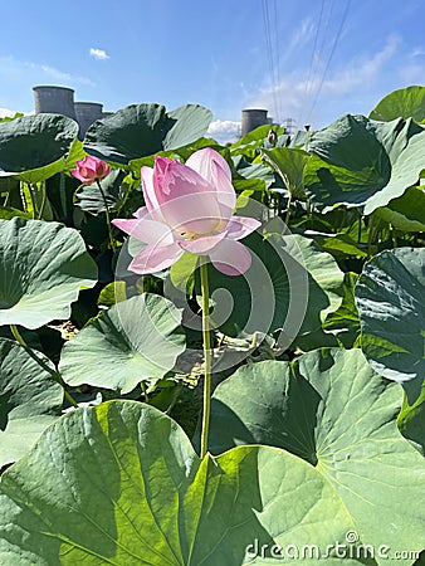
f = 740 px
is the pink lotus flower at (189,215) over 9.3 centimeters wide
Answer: Yes
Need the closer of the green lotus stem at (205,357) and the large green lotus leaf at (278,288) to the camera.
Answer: The green lotus stem
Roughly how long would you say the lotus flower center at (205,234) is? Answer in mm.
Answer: 67 millimeters
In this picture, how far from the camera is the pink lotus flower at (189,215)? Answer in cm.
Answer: 105.5 centimeters
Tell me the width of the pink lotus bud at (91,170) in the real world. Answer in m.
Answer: 0.099 meters
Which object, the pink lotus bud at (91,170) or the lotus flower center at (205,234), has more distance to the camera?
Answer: The pink lotus bud
